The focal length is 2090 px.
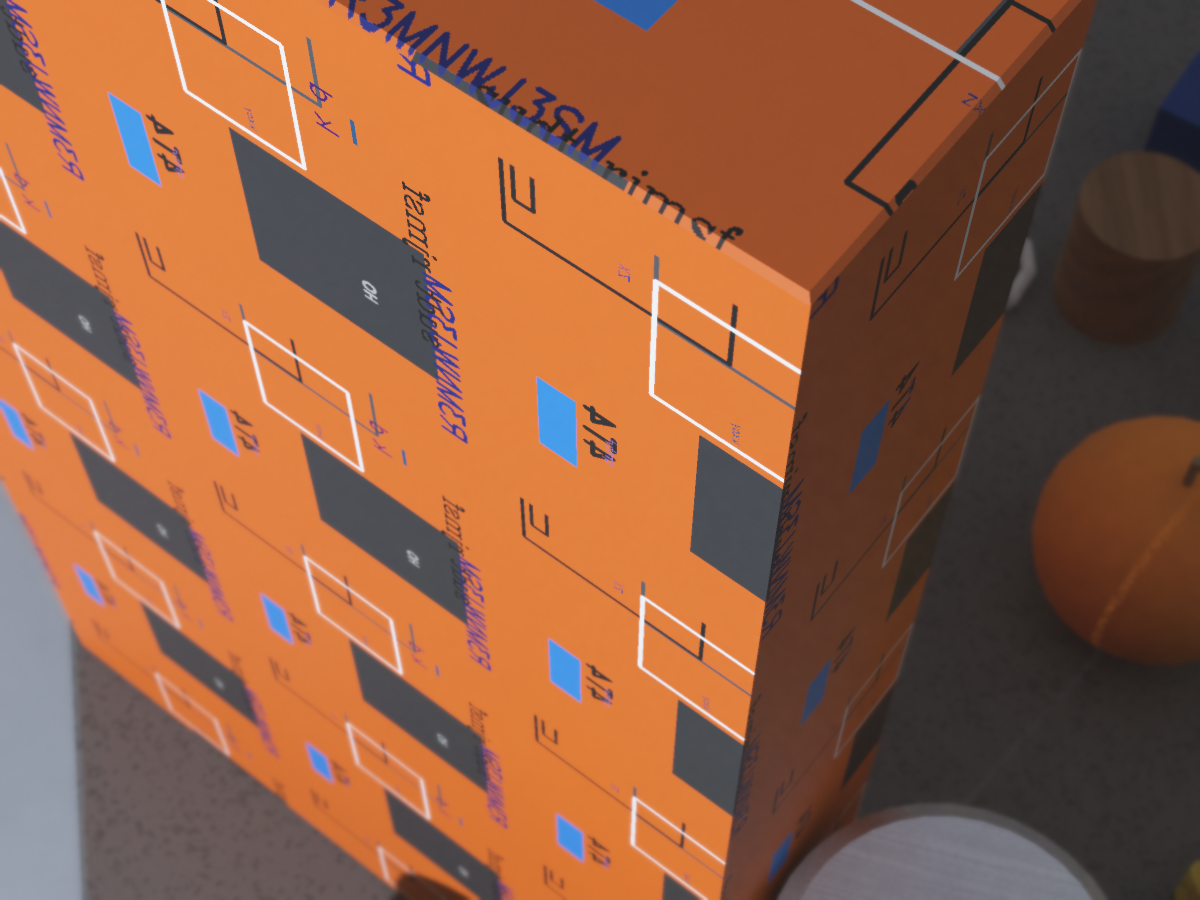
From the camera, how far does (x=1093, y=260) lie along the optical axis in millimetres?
551

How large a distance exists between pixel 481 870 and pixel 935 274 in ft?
0.77

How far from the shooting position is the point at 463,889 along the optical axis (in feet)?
1.47

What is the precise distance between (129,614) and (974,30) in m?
0.30

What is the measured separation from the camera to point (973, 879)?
0.37 m

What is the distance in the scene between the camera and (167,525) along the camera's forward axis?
15.51 inches

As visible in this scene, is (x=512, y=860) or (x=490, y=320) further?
(x=512, y=860)

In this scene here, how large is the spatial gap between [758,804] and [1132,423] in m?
0.22

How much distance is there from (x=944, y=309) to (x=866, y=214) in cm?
4.4

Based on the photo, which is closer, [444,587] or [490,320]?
[490,320]

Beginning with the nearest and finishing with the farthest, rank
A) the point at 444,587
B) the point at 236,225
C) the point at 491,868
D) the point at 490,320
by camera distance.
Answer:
the point at 490,320, the point at 236,225, the point at 444,587, the point at 491,868

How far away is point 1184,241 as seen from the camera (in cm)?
54.2

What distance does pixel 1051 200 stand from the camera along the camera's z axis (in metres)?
0.60

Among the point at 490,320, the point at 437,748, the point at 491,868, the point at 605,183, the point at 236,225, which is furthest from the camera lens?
the point at 491,868

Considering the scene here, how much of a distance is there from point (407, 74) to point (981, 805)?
337mm

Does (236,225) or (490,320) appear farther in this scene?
(236,225)

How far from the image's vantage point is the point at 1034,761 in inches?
20.10

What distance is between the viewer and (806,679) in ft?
0.97

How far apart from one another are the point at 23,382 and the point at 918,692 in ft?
0.79

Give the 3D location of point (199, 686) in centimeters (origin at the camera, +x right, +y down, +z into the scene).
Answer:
(-9.1, 5.4, 47.4)

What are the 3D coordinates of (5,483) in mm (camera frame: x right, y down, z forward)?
(-130, 7, 455)

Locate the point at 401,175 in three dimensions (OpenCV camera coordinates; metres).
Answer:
(-0.022, -0.030, 0.229)

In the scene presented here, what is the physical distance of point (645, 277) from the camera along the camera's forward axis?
21.1 cm
